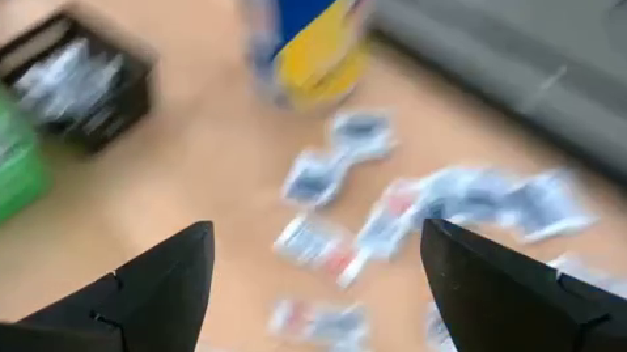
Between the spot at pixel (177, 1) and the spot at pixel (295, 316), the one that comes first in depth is the spot at pixel (295, 316).
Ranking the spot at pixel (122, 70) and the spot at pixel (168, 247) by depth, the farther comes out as the spot at pixel (122, 70).
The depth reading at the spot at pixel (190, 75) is 42.3 centimeters.
